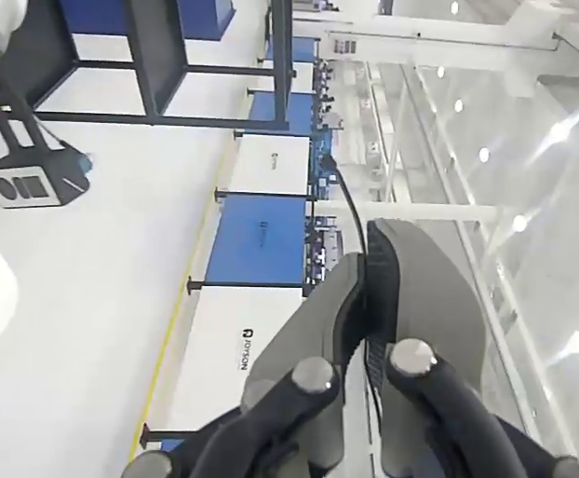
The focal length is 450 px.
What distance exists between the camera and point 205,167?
5.324 m

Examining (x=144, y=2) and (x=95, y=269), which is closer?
(x=144, y=2)

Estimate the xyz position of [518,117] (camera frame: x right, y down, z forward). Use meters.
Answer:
(2.723, -1.420, 4.963)

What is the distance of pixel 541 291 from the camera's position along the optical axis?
178.19 inches

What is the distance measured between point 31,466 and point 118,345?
3.367 ft

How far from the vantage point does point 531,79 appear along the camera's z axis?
183.20 inches

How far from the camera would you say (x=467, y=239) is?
5751 millimetres

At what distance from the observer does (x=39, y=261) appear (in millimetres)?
2235

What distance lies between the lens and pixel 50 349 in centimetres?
231.0

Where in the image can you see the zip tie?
(350, 201)

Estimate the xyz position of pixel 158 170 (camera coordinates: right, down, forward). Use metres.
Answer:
(-1.041, -0.561, 3.860)

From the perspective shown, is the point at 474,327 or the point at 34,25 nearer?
the point at 474,327

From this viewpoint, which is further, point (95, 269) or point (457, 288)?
point (95, 269)

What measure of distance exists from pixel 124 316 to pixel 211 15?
7.096 feet

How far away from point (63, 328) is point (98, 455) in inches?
34.72

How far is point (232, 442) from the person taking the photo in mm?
74

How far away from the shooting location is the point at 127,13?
1.102 meters

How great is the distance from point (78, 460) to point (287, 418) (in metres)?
2.926
